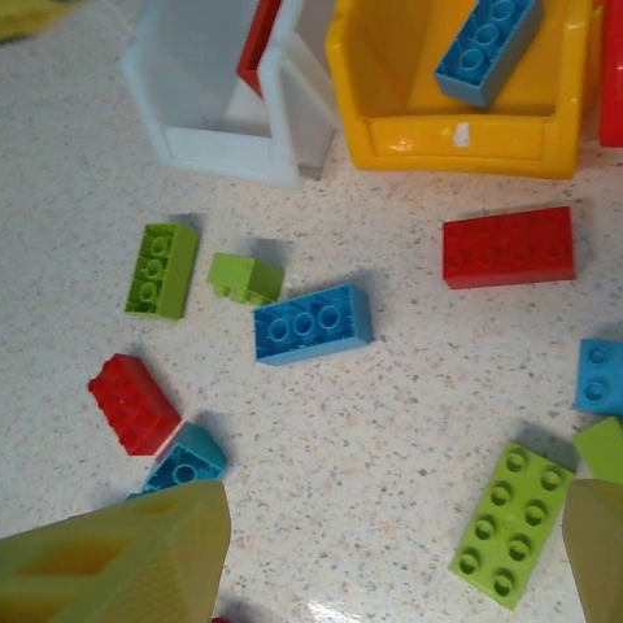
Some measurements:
To pan the camera from the lime green lego seen at (517, 513) toward the small green block seen at (239, 278), which way should it turn, left or right?
left
Which side of the frame, left or right, would you cut away to lose the small green block seen at (239, 278) while keeping the lime green lego seen at (517, 513)?
left
After rotating the image 180 degrees, would the small green block seen at (239, 278) be shown lower than the lime green lego seen at (517, 513)?
yes
